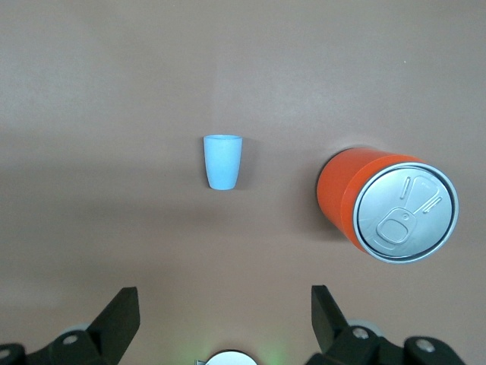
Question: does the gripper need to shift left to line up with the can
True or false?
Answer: False

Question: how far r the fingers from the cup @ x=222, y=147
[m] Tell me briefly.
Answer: 0.431 m from the fingertips.

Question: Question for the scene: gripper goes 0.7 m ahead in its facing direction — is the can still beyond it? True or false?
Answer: False

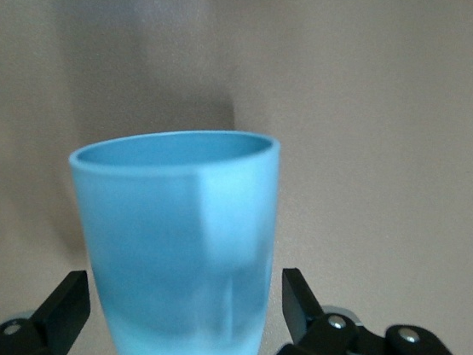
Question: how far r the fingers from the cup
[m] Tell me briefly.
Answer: 0.074 m from the fingertips.

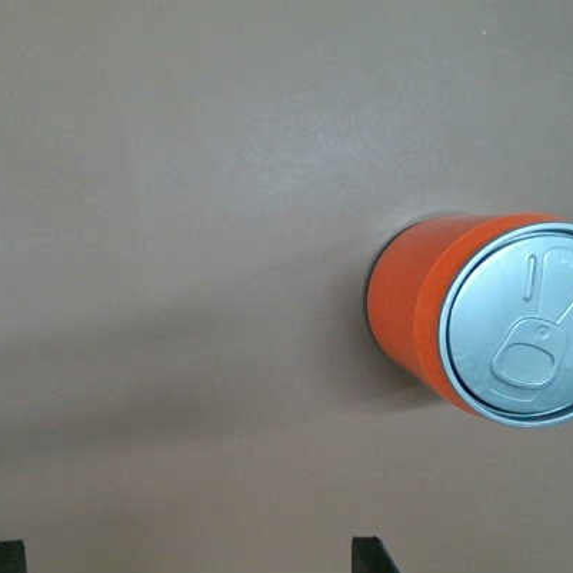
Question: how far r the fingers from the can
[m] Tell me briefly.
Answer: 0.379 m from the fingertips.

